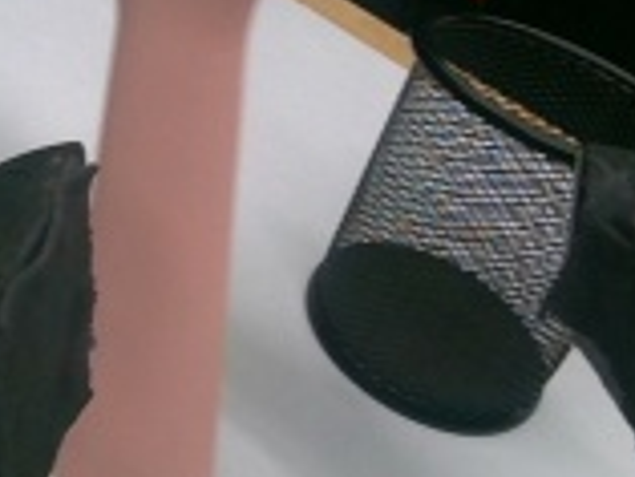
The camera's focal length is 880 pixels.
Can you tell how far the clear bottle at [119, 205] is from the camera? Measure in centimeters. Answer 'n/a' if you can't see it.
n/a

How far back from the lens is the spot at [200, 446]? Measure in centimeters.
16

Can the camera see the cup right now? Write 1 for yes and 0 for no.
1

